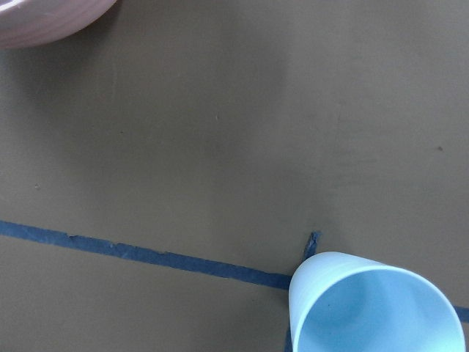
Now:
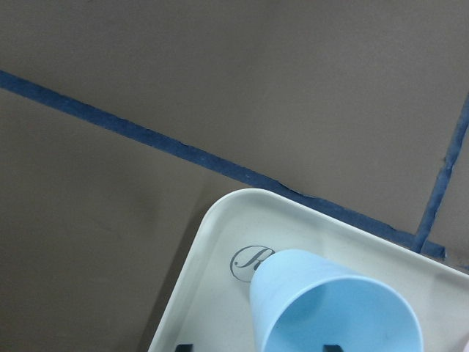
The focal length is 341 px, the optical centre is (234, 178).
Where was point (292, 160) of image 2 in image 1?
out of view
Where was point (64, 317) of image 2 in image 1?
out of view
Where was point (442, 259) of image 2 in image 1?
out of view
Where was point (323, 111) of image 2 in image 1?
out of view
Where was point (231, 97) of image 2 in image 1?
out of view
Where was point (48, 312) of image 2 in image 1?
out of view
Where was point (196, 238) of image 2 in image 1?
out of view
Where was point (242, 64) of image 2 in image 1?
out of view
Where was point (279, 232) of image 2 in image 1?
out of view
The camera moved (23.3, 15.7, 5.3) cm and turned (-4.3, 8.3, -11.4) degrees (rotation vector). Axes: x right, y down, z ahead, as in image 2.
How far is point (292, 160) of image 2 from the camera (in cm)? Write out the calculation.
Same point in image 1: out of view, so can't triangulate
Estimated depth: about 22.8 cm
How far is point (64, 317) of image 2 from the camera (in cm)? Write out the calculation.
Same point in image 1: out of view, so can't triangulate
Estimated depth: about 21.5 cm
